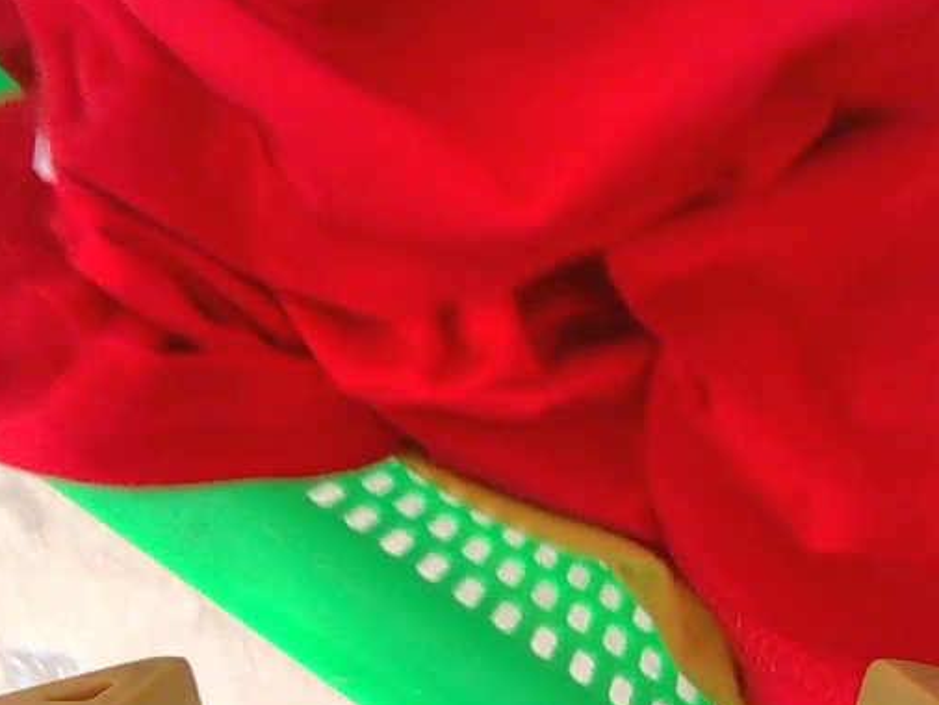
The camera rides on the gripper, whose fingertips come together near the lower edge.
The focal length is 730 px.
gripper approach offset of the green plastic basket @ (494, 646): 1.9 centimeters.
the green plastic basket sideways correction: 0.5 centimeters left.
